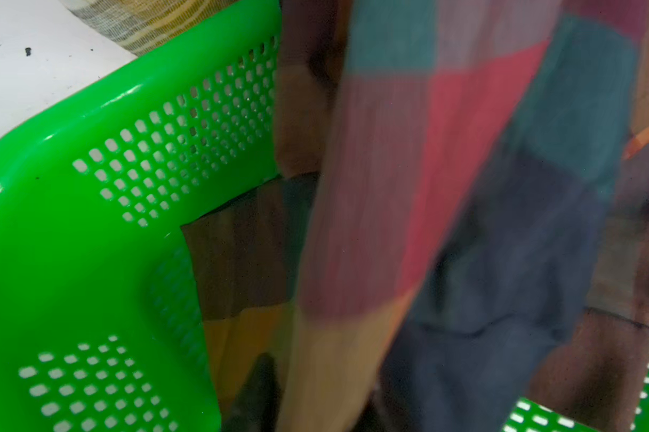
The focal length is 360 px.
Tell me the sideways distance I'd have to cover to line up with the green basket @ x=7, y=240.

Left: 11.6 centimeters

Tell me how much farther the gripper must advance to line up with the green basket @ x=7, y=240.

Roughly 4.5 centimeters

